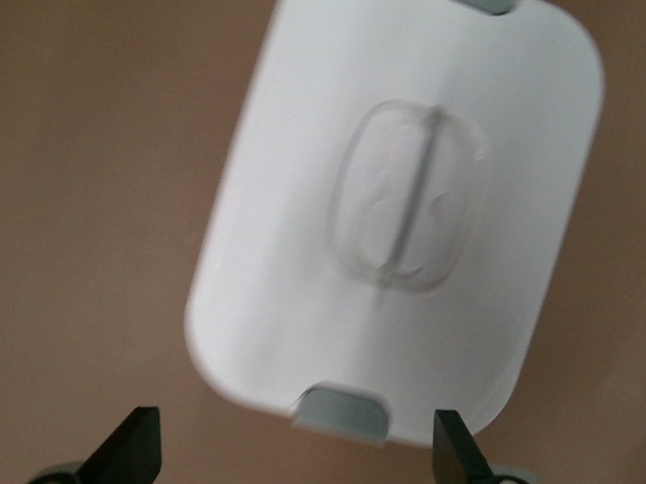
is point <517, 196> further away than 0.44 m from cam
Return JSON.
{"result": false}

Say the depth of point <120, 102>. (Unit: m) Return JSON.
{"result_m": 0.383}

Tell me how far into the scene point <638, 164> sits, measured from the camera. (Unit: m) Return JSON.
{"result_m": 0.437}

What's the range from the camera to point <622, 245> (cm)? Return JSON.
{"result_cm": 44.4}

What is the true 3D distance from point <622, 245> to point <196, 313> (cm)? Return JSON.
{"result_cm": 40.0}

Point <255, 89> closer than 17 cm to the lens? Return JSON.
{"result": false}

